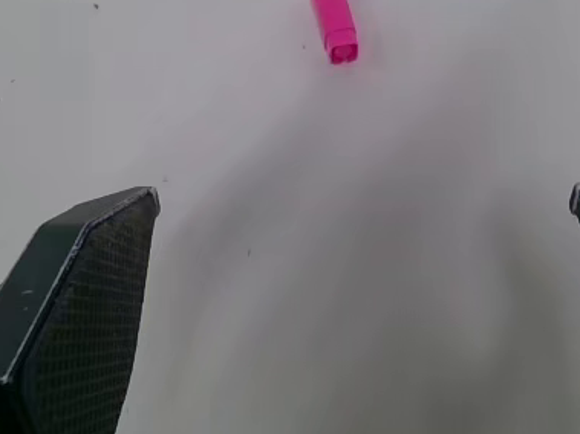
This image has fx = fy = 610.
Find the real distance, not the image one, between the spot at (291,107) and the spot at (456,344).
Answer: About 7.2 cm apart.
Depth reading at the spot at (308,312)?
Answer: Somewhere near 13.3 cm.
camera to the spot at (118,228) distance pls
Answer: Depth: 8.4 cm.
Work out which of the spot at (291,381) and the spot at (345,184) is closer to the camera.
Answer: The spot at (291,381) is nearer.
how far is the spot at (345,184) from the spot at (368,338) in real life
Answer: 3.8 cm
